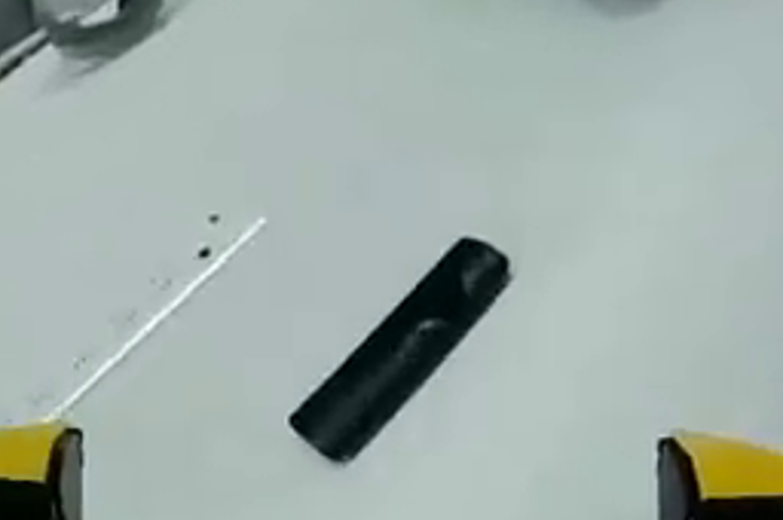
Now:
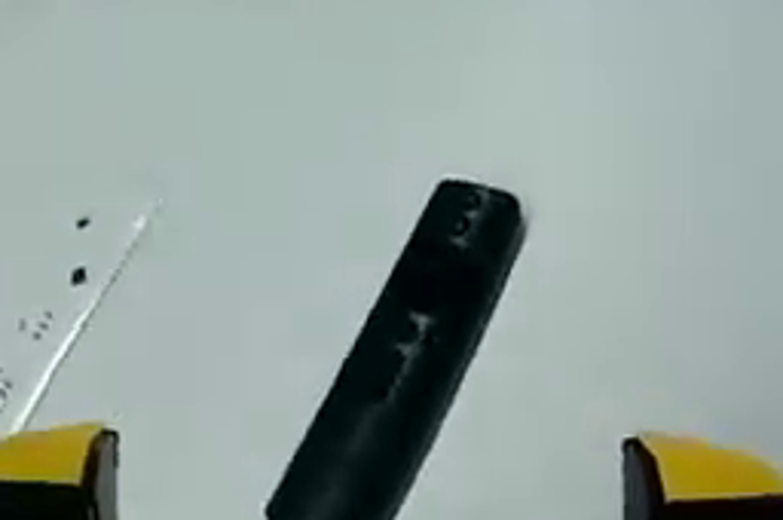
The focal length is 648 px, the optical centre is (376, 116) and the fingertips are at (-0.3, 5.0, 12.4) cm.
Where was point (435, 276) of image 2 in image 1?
[440, 297]
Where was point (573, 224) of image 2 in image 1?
[556, 287]
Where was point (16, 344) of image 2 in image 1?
[142, 289]
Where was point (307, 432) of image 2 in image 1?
[333, 373]
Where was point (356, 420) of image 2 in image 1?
[366, 374]
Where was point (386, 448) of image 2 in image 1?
[379, 397]
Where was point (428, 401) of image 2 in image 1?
[413, 374]
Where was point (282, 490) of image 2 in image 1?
[305, 408]
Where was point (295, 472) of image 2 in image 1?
[317, 397]
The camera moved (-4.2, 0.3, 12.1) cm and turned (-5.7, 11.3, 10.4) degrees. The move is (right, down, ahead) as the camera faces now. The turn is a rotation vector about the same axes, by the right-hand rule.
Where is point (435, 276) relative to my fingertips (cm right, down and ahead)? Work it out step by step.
In image 1: (440, 297)
Lens distortion: small
Corrected for the turn = (440, 297) rotated by (5.7, -11.3, -10.4) degrees = (338, 226)
Disparity in x = 338 - 435 = -97 px
Pixels from centre = 338 - 376 = -38 px
Depth = (focal length * move right - pixels from centre * move ahead) / disparity = (648 * (-4.2) - (-38) * 12.1) / (-97) = (-2721.6 - (-459.8)) / (-97) = -2261.8 / (-97) = 23.3 cm
Right of the camera: about 2.2 cm
Down from the camera: about 5.9 cm
From the fingertips = (right, down, depth) - fingertips = (2.2, 5.9, 23.3) - (-0.3, 5.0, 12.4) = (2.5, 0.9, 10.9) cm
Between the fingers? no
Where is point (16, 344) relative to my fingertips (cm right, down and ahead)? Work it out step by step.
In image 1: (142, 289)
Lens distortion: too large to triangulate
Depth: about 28.2 cm
Right of the camera: about -18.5 cm
Down from the camera: about 11.7 cm
From the fingertips = (right, down, depth) - fingertips = (-18.5, 11.7, 28.2) - (-0.3, 5.0, 12.4) = (-18.2, 6.7, 15.8) cm
Between the fingers? no
